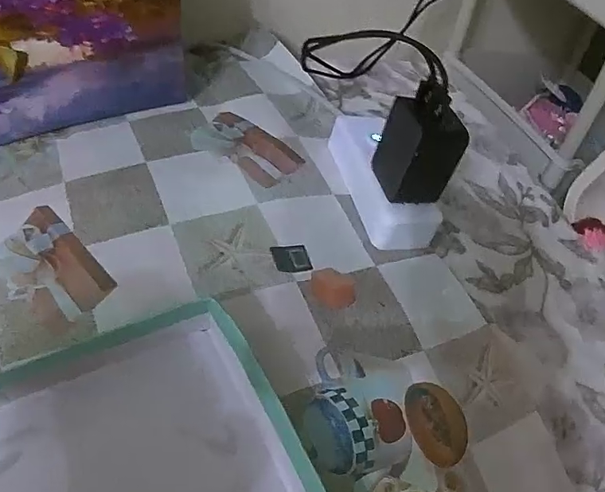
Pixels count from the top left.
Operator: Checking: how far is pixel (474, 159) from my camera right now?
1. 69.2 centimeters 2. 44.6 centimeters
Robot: 2
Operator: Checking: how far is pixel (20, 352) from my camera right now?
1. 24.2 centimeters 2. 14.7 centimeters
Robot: 1
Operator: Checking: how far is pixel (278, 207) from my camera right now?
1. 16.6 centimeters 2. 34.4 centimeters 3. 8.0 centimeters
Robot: 2
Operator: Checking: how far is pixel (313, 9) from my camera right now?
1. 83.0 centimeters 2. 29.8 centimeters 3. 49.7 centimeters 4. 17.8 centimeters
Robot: 3
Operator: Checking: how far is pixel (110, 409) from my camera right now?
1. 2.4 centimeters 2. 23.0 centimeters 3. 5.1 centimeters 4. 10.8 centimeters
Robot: 2
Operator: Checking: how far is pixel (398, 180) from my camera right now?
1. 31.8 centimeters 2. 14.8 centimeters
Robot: 1
